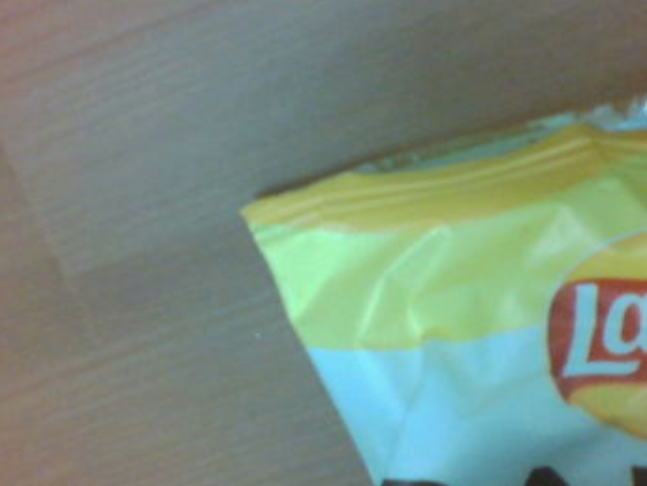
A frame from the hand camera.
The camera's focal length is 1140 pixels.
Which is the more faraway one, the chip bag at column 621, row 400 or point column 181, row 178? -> point column 181, row 178
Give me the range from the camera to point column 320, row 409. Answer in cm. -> 17.0
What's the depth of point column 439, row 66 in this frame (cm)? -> 15.1
